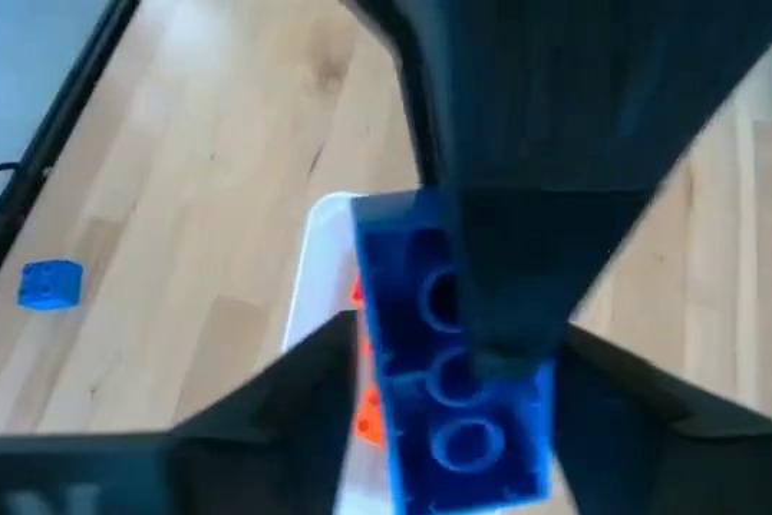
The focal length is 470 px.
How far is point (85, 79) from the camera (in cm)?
42.7
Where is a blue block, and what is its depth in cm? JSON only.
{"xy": [50, 279], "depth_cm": 34.4}
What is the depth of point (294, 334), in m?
0.278
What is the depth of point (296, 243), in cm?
35.8
